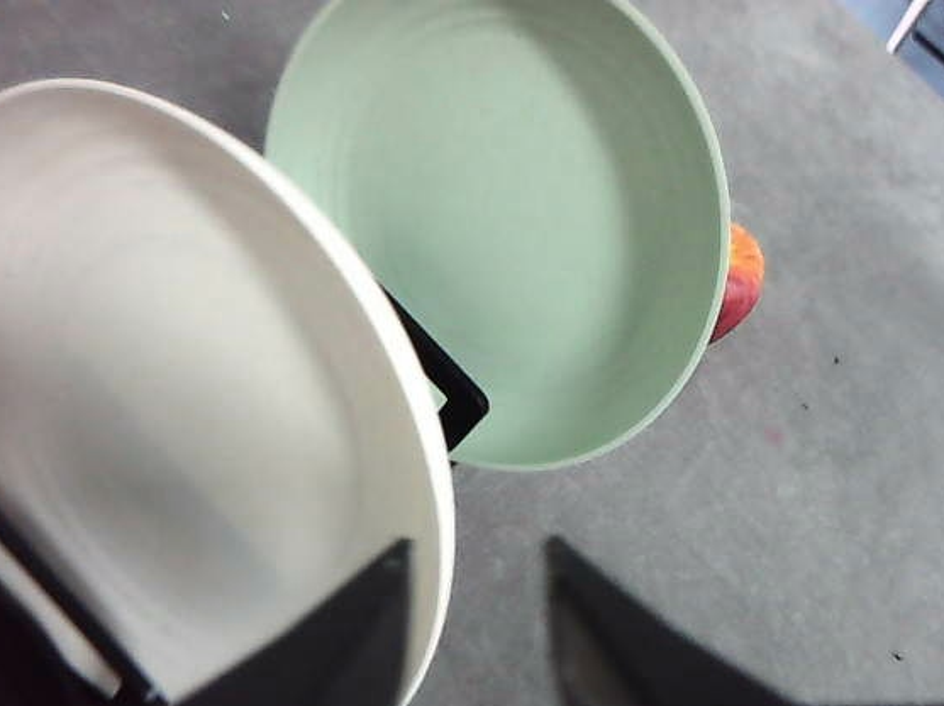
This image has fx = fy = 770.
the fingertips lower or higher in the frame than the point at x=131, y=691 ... Higher
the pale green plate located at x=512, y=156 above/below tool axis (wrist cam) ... 2 inches up
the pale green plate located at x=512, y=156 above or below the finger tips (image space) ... Above
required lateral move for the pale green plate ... Right
